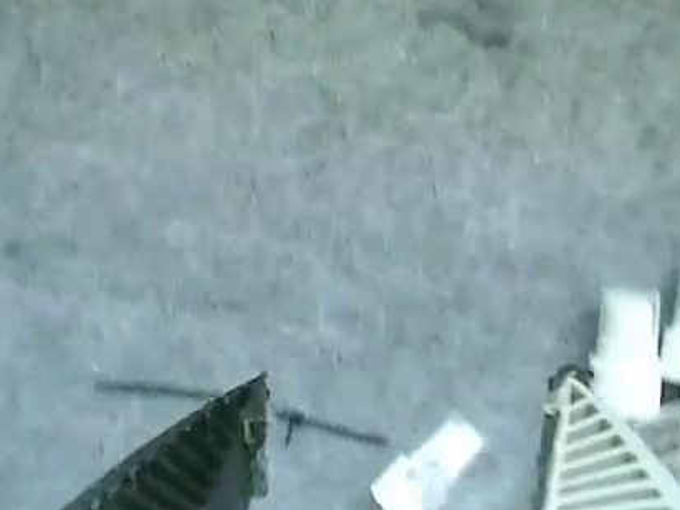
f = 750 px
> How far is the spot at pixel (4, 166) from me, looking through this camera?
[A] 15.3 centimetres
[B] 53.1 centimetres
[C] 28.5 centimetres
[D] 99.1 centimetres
C
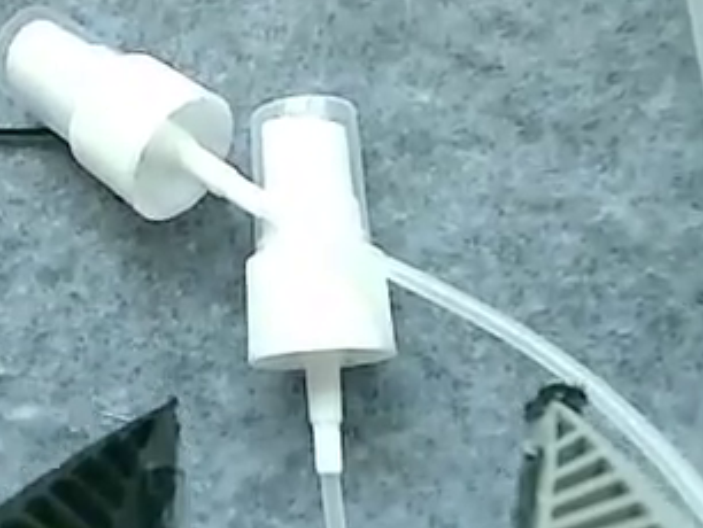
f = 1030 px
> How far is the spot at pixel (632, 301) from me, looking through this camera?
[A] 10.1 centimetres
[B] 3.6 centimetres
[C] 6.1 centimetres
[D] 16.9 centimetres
D
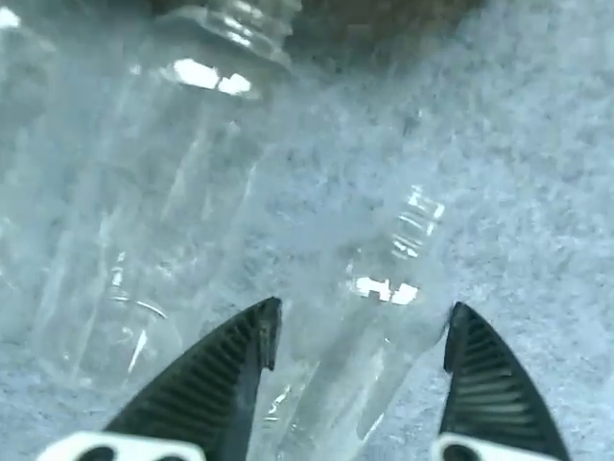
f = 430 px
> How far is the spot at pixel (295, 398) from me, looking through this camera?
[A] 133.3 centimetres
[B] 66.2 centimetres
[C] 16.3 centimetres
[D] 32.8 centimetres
C
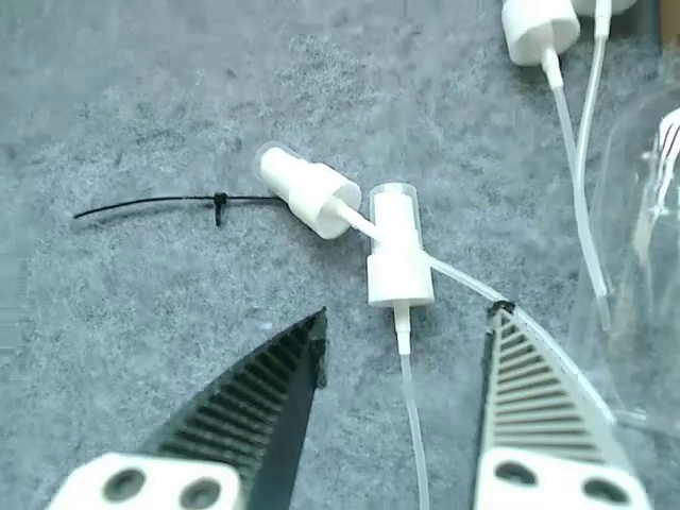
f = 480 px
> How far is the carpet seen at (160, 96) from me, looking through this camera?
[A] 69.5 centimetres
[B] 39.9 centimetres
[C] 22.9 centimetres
C
